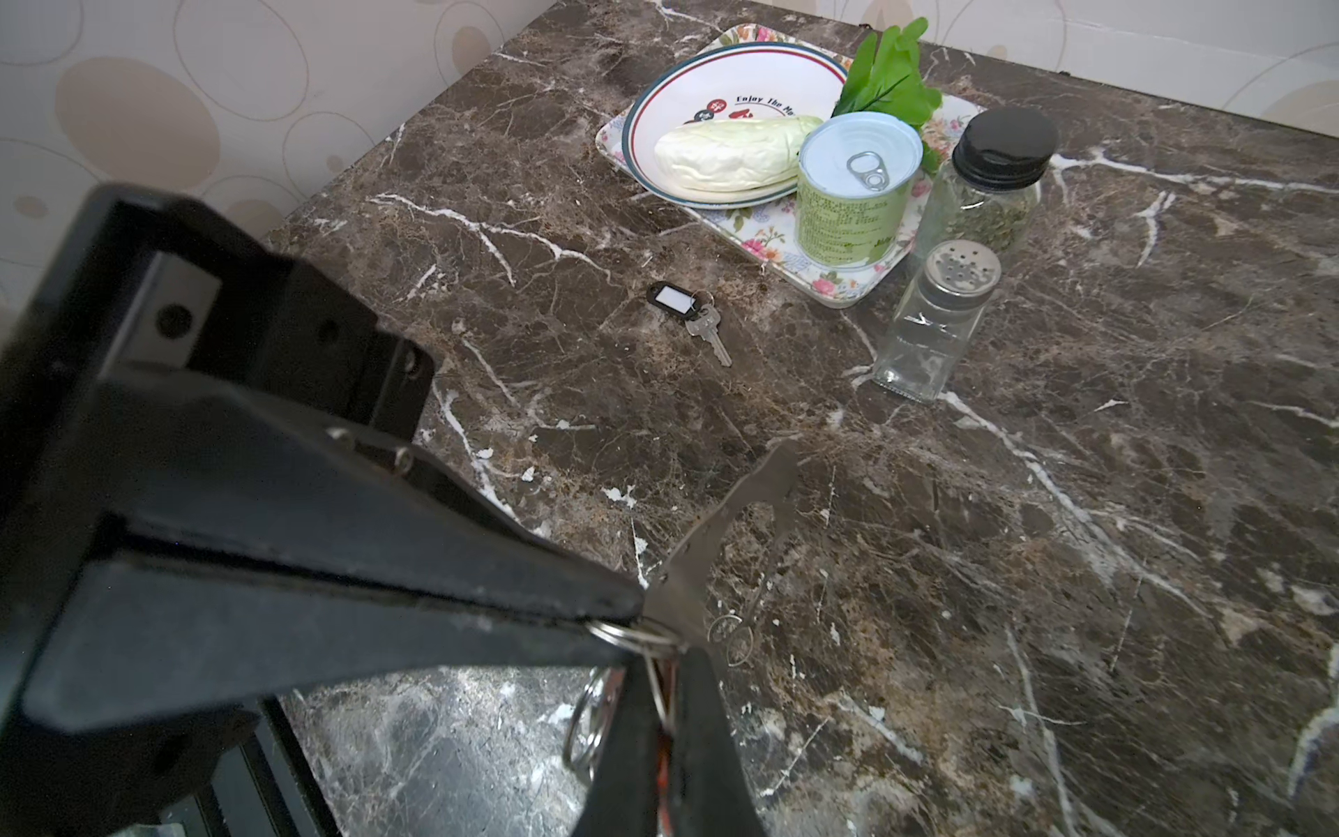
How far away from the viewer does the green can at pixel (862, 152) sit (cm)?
30.2

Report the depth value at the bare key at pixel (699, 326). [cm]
34.5

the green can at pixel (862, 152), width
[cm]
7.0

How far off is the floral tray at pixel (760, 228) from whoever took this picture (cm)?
37.2

